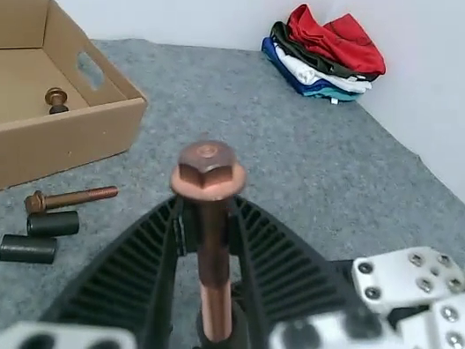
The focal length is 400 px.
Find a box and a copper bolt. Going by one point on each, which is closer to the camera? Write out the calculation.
Box: pixel (17, 45), depth ~ 44.3 cm
Copper bolt: pixel (36, 203), depth ~ 30.3 cm
Compare the depths: 30.3 < 44.3
Closer: copper bolt
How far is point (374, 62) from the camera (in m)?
0.722
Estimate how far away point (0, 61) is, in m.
0.422
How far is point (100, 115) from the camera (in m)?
0.334
